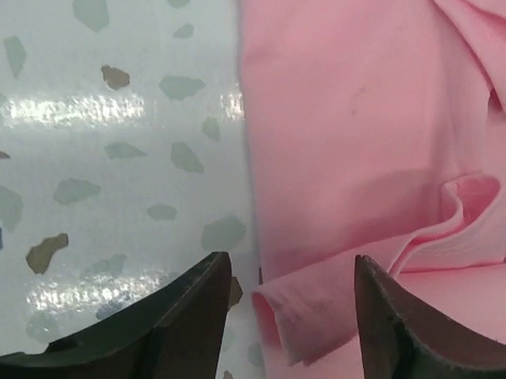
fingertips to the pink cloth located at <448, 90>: 10.9 cm.
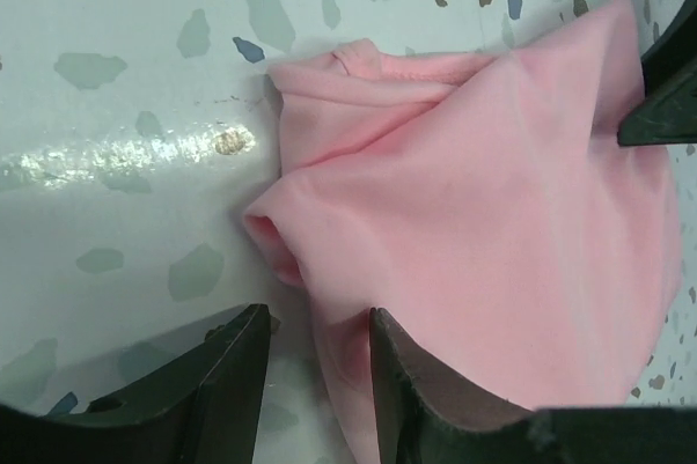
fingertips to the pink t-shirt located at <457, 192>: 6.7 cm.
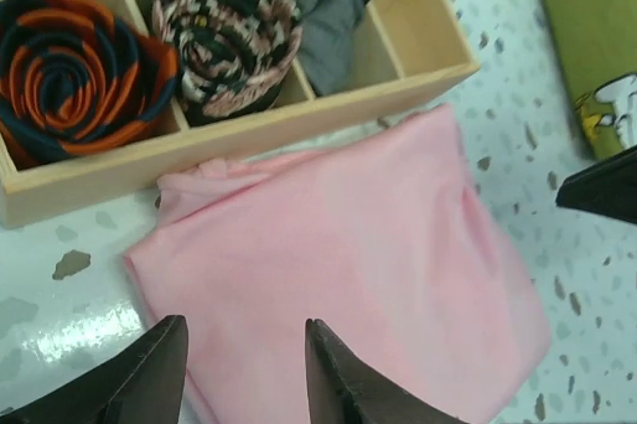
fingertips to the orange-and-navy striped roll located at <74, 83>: 14.1 cm.
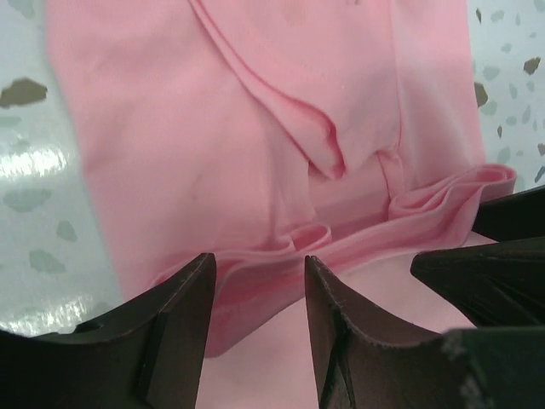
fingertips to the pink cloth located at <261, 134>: 7.0 cm.
